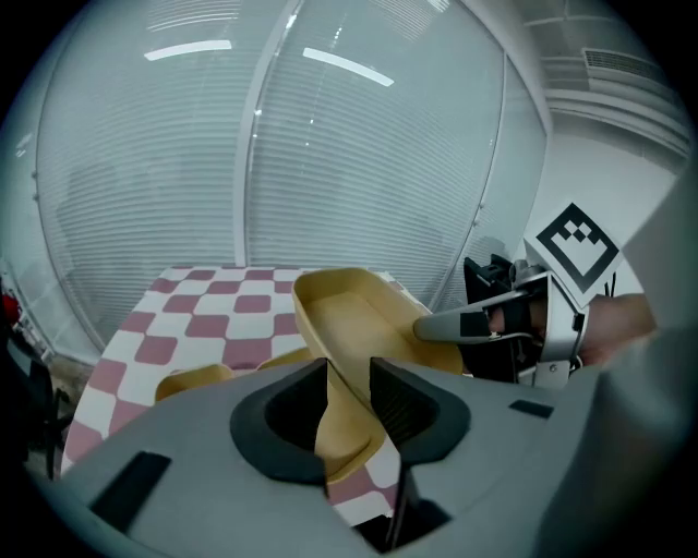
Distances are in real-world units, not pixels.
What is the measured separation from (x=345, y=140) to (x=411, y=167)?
0.270 m

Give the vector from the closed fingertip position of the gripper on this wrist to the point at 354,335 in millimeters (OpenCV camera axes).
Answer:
(-3, 9, 64)

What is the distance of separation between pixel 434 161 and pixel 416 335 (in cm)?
70.9

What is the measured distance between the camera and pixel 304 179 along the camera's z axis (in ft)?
1.455

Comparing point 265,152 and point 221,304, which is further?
point 265,152

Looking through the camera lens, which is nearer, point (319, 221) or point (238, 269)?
point (238, 269)

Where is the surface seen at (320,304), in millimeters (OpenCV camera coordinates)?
(-35, 31, 190)

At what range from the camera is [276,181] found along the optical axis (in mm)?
417

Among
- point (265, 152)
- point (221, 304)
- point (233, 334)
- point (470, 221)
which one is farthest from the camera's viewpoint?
point (470, 221)

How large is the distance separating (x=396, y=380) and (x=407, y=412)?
0.018 m

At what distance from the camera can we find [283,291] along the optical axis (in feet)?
1.359

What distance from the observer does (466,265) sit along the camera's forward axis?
756 millimetres

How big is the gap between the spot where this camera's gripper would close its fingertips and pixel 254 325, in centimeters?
27.4

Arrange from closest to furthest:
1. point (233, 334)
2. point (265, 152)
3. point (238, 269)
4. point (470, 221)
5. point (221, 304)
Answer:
point (233, 334) < point (221, 304) < point (265, 152) < point (238, 269) < point (470, 221)

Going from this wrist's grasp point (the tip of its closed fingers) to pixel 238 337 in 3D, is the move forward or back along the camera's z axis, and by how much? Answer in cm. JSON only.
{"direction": "forward", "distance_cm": 14.9}

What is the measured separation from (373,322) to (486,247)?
123.9 centimetres

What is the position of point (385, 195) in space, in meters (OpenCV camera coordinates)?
(0.129, -0.303, 0.556)

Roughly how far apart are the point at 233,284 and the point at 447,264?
3.387 feet

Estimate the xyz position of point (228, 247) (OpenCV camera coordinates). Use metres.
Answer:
(-0.383, -0.096, 0.445)

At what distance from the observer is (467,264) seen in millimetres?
743

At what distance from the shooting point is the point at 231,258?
1.524 feet

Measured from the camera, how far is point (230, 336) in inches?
10.05

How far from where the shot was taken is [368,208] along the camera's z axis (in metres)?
0.561

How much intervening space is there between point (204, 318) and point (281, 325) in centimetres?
16.5

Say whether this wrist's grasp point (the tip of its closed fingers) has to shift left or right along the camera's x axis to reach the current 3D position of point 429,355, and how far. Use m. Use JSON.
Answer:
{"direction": "right", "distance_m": 0.076}

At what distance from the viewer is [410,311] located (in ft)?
0.579
